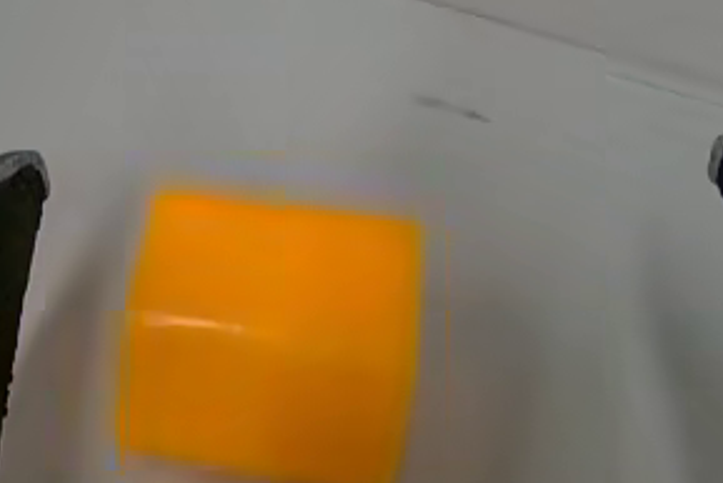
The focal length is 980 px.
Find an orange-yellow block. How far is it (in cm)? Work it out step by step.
Location: (266, 339)
Opposite edges: (122, 323), (417, 364)
Size in pixels = sqrt((417 - 122)^2 + (364 - 323)^2) = 298 px
Actual size ≈ 3.0 cm
Distance from the camera = focal length * actual size / size in pixels = 980 * 3.0 / 298 = 9.9 cm
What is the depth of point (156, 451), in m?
0.104
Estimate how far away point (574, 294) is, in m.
0.132
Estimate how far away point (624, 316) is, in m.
0.130
